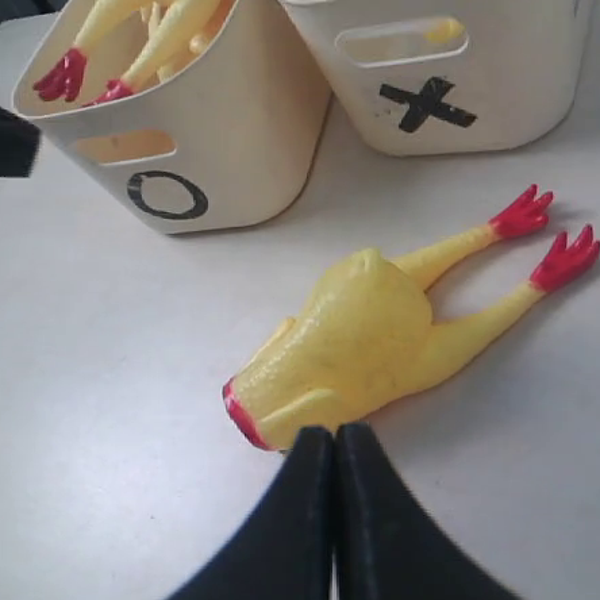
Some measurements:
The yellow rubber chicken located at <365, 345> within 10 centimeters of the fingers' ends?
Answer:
No
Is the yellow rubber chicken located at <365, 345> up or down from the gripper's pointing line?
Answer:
Down
